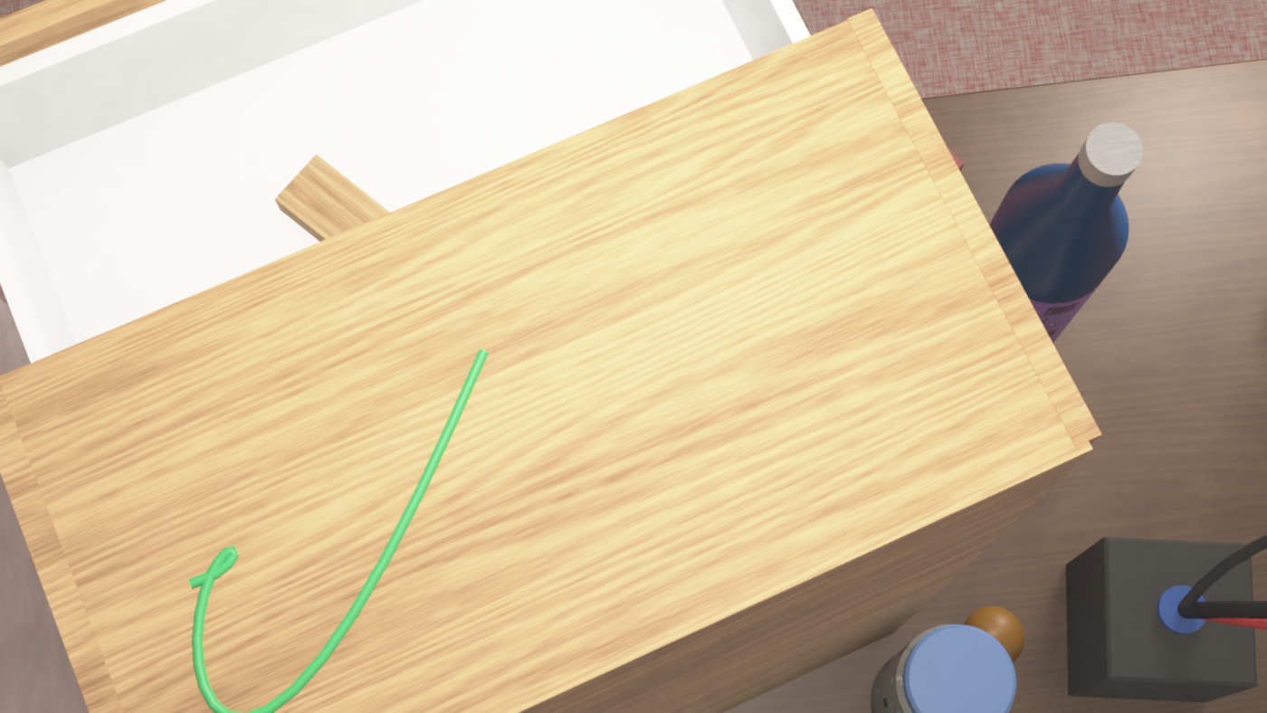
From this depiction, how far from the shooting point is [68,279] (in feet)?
2.671

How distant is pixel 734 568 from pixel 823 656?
0.448 metres

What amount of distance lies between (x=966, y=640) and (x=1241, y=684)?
174mm

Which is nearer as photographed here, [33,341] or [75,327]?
[33,341]

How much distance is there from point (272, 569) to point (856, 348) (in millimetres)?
233

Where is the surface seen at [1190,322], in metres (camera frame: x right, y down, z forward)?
(0.380, -0.023, 1.261)

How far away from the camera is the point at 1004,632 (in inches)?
45.77

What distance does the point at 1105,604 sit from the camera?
1105 millimetres

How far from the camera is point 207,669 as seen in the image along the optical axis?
668 mm

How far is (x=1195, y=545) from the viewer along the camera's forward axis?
1.113 meters

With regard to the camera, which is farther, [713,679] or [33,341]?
[713,679]

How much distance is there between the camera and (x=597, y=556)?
680 millimetres

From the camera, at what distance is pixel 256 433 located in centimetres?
69.2

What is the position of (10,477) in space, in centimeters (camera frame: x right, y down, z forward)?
(-23.2, 4.5, 68.6)

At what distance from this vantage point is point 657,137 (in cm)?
72.5

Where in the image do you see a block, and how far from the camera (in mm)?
[326, 201], 809 mm

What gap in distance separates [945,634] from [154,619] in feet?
1.736
